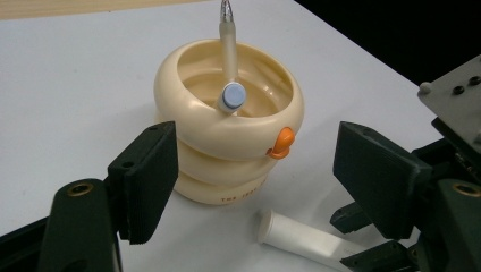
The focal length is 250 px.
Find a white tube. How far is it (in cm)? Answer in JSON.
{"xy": [285, 234], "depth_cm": 18.3}
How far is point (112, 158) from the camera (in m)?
0.210
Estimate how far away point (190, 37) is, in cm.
35.4
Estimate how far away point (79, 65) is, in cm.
26.7
